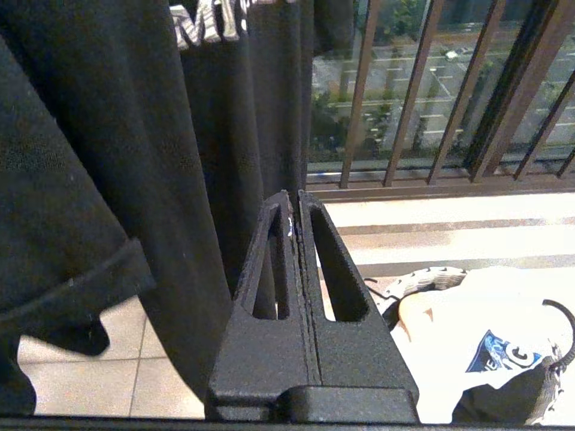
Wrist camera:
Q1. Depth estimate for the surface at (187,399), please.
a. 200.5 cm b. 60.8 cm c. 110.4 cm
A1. c

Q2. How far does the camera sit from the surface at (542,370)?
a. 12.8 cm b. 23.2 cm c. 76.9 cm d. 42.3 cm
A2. c

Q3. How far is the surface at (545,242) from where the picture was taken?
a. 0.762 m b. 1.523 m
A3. b

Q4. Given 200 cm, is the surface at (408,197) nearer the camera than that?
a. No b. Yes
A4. b

